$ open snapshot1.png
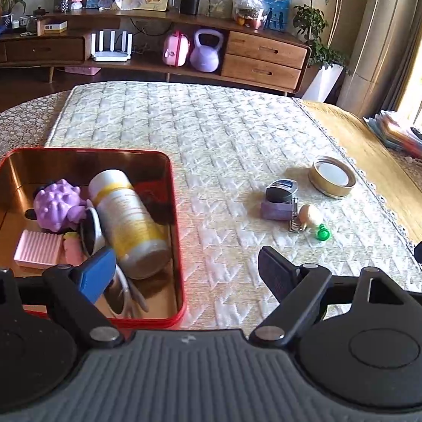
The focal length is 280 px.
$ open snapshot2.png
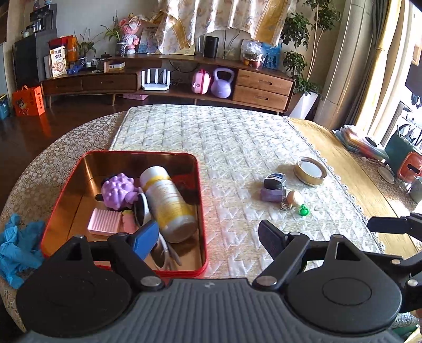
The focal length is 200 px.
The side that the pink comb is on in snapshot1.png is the left.
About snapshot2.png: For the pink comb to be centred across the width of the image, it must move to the right.
